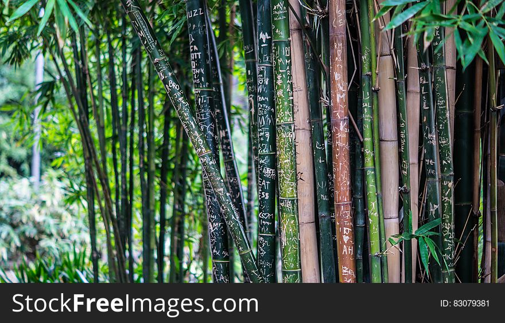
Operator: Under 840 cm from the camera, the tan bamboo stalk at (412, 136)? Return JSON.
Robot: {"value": true}
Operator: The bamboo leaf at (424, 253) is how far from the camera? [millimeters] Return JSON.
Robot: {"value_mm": 3288}
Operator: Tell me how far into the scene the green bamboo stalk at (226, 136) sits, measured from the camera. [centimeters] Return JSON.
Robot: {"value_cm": 414.2}
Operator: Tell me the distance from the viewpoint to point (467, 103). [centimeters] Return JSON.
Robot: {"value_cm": 356.6}
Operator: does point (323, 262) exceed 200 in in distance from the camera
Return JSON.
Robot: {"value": false}
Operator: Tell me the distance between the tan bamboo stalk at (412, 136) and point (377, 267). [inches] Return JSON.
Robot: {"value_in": 27.7}
